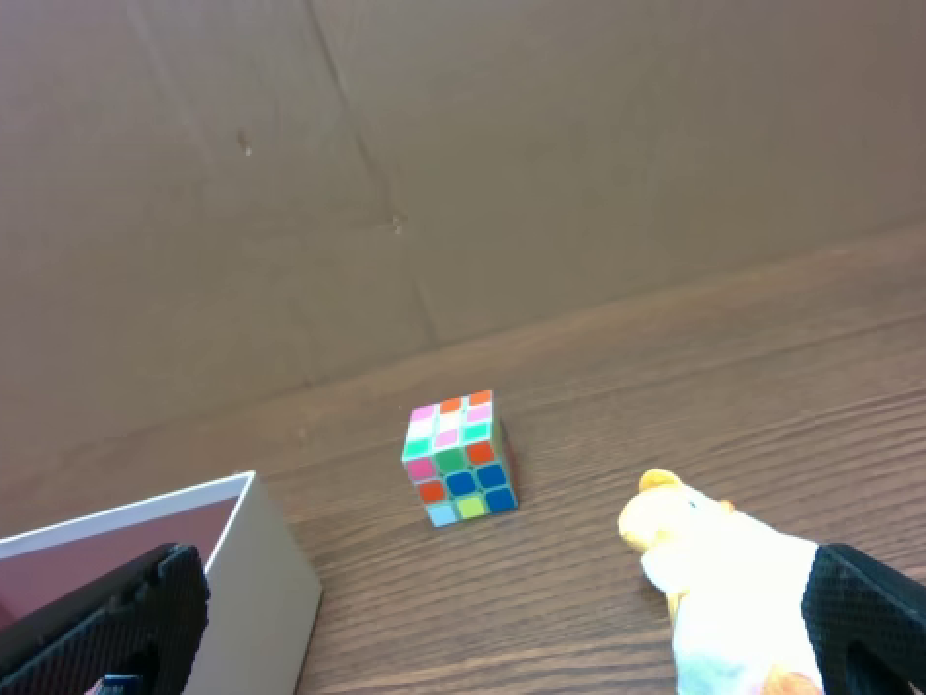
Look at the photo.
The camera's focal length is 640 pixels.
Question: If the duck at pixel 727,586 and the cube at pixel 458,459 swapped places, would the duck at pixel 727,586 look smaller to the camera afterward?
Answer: yes

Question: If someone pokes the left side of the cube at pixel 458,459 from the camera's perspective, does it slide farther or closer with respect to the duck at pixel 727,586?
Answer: closer

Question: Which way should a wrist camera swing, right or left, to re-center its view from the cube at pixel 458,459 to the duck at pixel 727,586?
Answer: right

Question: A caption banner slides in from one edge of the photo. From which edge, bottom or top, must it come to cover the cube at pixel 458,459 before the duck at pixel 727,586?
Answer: top

